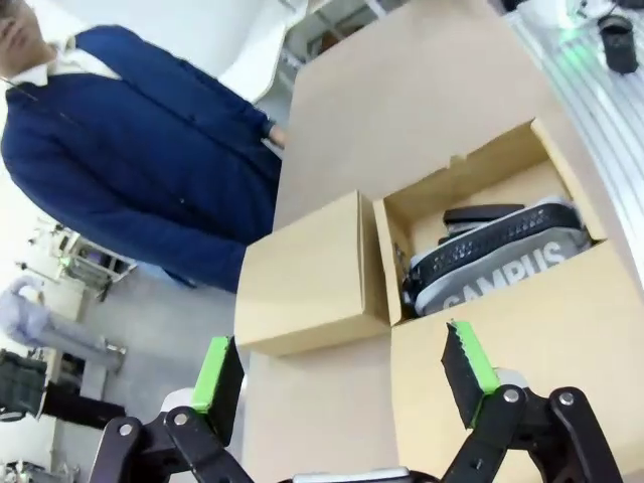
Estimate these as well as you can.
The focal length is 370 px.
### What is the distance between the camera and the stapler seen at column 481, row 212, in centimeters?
41.0

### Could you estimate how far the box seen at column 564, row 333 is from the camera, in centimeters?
24.7

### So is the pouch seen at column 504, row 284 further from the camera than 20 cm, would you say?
Yes.

